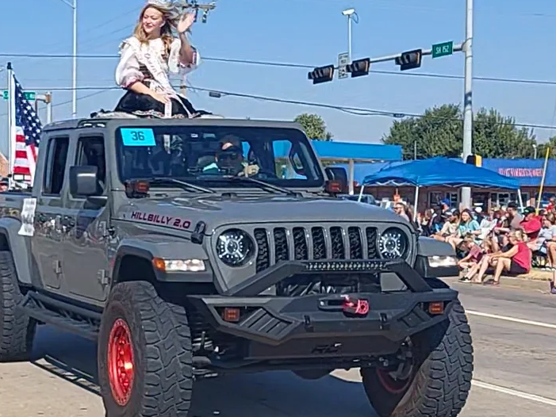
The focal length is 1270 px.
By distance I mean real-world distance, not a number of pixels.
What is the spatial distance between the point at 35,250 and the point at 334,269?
3.60m

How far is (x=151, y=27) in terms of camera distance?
1039cm

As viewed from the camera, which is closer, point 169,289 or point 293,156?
point 169,289

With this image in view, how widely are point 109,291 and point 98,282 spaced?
437 millimetres

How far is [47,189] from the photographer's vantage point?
1004 centimetres

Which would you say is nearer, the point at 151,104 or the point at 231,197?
the point at 231,197

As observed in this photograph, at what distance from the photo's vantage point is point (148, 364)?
23.6 feet

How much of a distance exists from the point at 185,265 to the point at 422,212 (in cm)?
3121

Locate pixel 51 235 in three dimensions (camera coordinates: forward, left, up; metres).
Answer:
(9.66, 1.73, -0.20)

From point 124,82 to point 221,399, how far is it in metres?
2.88

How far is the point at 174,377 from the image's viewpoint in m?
7.21

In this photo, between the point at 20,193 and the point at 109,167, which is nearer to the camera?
the point at 109,167

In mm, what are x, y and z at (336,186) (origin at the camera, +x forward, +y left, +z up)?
(9070, -401, 150)

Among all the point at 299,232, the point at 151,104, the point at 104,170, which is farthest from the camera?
the point at 151,104

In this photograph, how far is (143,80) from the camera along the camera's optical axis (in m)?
10.4

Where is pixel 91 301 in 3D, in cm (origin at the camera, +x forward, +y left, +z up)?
(886, 130, -65)

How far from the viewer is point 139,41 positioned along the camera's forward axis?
1037 cm

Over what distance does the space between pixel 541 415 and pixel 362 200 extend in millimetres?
1889

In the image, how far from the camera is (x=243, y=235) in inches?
289

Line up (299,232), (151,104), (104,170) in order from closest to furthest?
(299,232)
(104,170)
(151,104)

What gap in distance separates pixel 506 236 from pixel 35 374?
1570cm

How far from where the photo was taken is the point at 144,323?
7.30 meters

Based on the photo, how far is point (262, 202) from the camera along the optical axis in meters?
7.92
